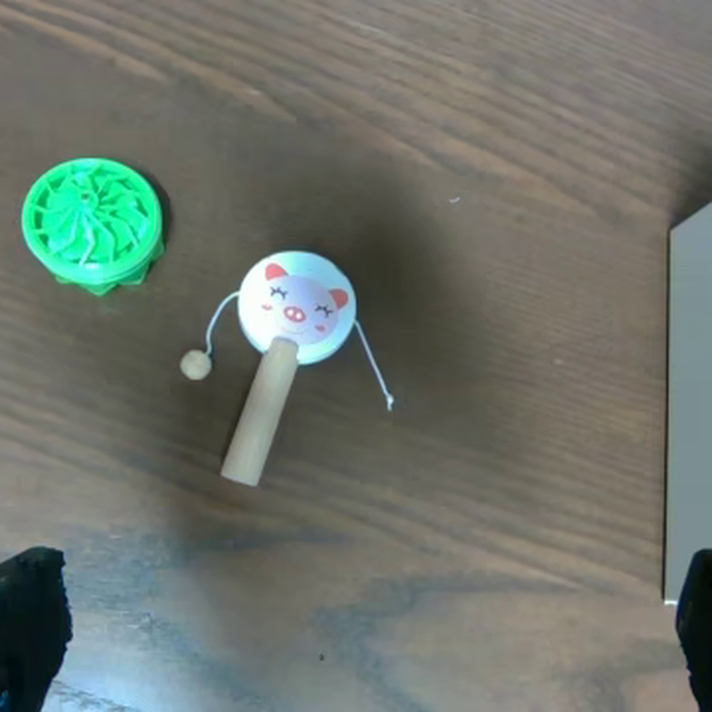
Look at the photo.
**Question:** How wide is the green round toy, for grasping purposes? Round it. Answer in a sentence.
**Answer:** It's about 5 cm across.

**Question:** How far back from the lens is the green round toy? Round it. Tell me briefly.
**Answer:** Close to 25 cm.

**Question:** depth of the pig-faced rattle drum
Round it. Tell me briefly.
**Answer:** About 27 cm from the camera.

